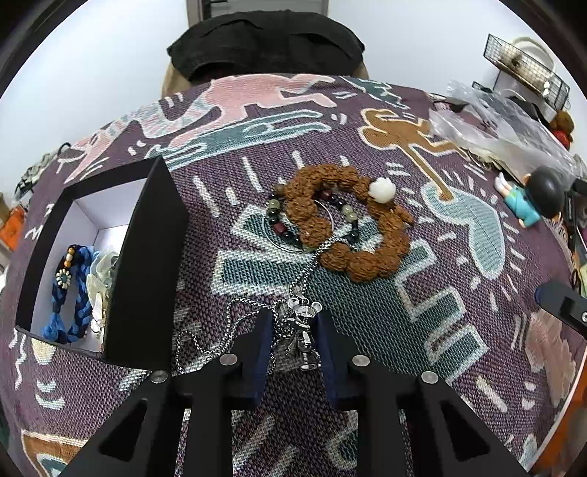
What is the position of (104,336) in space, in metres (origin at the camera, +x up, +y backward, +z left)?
(-0.035, -0.058, 0.071)

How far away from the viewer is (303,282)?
0.451ft

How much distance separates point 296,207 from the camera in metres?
0.139

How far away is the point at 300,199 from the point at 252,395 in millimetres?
110

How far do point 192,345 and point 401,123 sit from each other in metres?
0.349

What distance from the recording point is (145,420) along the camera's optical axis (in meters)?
0.040

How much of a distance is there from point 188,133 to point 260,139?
0.098 metres

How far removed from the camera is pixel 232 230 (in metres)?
0.159

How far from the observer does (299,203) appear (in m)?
0.139

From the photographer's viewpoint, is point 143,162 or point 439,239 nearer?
point 143,162

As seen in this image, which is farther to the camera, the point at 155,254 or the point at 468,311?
the point at 468,311

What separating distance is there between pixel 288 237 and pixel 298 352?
72 mm

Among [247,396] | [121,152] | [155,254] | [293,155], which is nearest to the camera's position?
[247,396]

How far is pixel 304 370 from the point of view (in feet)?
0.354

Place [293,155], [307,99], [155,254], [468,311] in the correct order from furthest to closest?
[307,99], [293,155], [468,311], [155,254]

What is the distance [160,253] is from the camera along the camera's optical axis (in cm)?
11.2

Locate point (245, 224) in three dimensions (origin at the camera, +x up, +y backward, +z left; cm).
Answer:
(1.0, -16.1, 3.4)

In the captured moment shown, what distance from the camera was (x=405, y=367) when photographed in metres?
0.107

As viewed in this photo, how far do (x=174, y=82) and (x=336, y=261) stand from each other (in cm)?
53.3

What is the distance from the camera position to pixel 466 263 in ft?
0.488

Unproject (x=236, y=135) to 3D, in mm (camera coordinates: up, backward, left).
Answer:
(114, -231, 62)

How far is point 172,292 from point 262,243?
0.067 m

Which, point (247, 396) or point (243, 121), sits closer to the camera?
point (247, 396)
